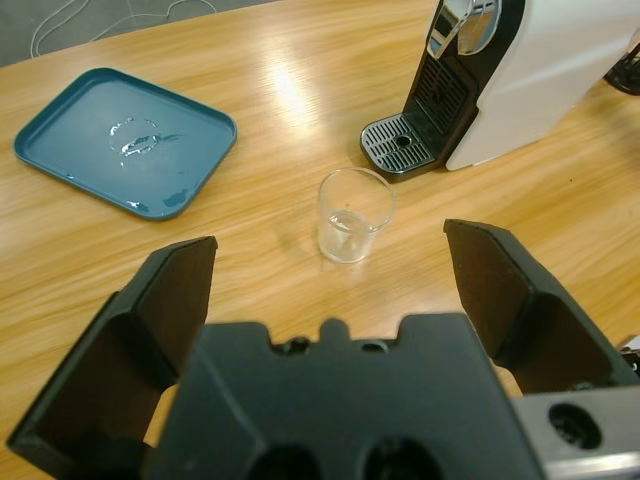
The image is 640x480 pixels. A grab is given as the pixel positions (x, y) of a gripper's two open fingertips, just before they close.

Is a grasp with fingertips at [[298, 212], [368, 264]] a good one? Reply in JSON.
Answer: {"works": false, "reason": "slips"}

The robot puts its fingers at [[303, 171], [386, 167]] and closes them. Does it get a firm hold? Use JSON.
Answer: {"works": false, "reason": "misses"}

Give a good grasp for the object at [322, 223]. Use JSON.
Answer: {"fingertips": [[310, 197], [394, 223]]}

